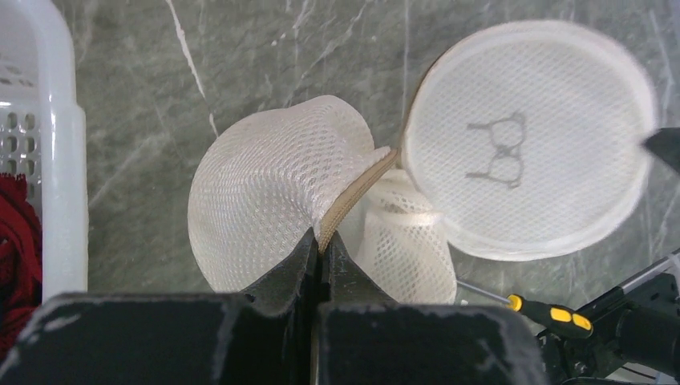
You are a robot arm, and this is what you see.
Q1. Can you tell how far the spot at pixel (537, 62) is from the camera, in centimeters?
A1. about 20.8 centimeters

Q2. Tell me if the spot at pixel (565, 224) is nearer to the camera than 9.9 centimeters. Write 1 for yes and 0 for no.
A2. 0

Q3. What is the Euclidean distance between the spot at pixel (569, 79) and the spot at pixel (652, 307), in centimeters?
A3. about 39.0 centimeters

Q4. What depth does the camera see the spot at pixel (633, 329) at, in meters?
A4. about 0.385 meters

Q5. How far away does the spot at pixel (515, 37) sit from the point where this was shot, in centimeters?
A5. about 20.8 centimeters

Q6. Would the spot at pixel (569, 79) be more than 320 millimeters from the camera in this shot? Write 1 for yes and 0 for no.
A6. 0

